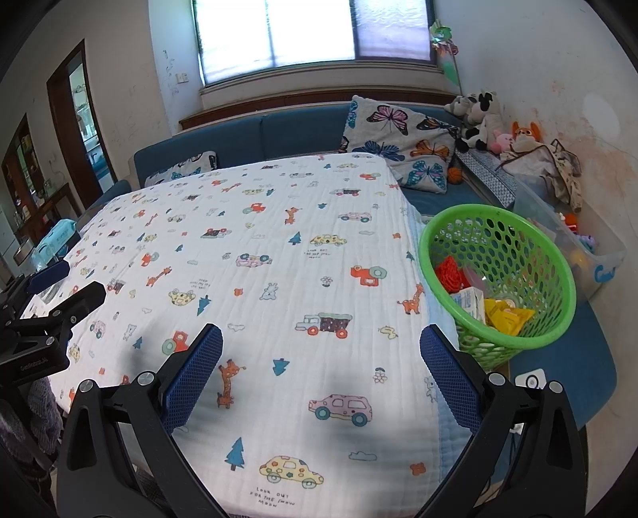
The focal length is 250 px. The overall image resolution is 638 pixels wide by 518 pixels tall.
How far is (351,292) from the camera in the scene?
10.81 inches

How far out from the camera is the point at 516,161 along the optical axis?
720 millimetres

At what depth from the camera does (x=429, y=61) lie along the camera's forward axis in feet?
4.738

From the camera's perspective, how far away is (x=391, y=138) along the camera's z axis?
1.086 m

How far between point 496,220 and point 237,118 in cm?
150.6

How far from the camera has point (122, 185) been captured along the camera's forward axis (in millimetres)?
1327

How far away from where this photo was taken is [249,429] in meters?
0.168

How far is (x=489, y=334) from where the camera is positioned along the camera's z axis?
0.676ft

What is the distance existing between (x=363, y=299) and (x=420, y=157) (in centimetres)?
106.0

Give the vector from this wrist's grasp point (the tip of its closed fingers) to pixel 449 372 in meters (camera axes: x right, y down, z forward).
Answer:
(0.047, 0.007, -0.054)

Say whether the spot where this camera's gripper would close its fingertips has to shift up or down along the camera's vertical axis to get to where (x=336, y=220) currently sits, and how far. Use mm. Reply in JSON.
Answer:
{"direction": "up", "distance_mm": 95}

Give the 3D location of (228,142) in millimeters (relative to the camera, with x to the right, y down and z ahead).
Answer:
(-556, -688, 1290)

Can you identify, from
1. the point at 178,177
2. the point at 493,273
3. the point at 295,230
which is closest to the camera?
the point at 295,230

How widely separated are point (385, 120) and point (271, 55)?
1.337 metres

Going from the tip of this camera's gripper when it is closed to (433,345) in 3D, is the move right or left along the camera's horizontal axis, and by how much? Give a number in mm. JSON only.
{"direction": "right", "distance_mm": 47}

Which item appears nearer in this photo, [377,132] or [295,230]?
[295,230]

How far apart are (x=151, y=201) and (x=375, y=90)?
4.707 ft

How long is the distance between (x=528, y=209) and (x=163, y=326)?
0.956 m

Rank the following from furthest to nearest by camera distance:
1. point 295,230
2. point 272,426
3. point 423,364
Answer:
point 295,230
point 423,364
point 272,426

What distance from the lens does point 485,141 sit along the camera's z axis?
912 mm

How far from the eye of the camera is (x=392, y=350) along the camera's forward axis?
215mm

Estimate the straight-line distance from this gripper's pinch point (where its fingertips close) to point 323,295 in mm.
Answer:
148

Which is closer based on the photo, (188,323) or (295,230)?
(188,323)

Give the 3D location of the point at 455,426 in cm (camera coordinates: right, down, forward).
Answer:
(11.4, 14.4, 14.8)

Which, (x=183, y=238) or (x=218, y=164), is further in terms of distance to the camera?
(x=218, y=164)

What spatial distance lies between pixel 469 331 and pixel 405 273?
105mm

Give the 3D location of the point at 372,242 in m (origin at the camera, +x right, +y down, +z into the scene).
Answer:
(0.071, -0.020, 0.336)
